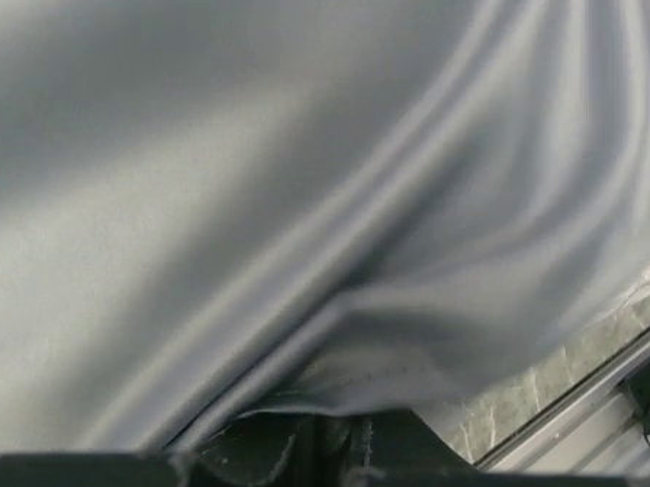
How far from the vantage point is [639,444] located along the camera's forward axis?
455mm

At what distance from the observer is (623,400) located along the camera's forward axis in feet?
1.518

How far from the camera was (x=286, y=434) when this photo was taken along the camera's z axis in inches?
3.35

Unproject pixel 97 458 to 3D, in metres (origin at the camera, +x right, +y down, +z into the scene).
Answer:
(-0.013, 0.013, 0.033)

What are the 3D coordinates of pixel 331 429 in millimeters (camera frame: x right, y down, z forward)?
(1, 30, 88)

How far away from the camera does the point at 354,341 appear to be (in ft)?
0.358

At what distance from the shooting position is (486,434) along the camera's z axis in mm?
426

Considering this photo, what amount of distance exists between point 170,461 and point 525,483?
2.1cm

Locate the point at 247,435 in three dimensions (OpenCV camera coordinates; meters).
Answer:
(-0.012, 0.029, 0.085)

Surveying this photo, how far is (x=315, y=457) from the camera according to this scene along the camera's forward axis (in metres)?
0.082

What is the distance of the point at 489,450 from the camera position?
1.387 feet

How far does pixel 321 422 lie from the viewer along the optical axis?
0.091 metres

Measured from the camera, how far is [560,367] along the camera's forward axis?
45.9cm
